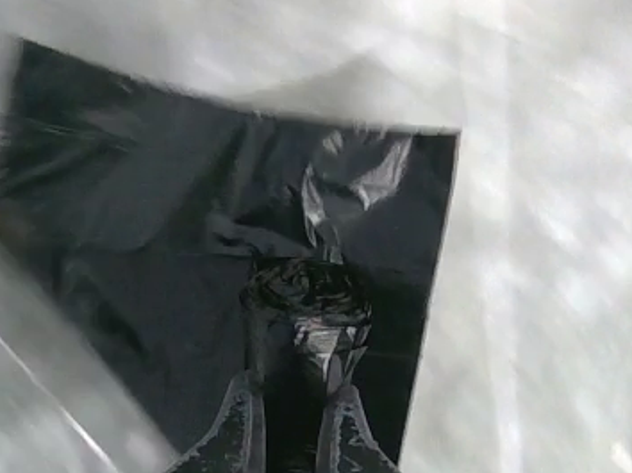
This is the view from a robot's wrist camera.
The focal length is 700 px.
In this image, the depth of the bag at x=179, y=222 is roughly one hundred seventy-three millimetres.
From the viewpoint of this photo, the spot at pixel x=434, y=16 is two hundred twenty-seven millimetres away.
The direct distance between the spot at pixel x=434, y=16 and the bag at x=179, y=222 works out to one hundred ten millimetres.
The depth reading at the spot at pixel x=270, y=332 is one hundred thirty-four millimetres.
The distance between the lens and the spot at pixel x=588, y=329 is two hundred ninety-two millimetres.
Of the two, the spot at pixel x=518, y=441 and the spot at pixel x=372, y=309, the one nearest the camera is the spot at pixel x=372, y=309.
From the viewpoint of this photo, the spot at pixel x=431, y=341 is two hundred forty-three millimetres away.
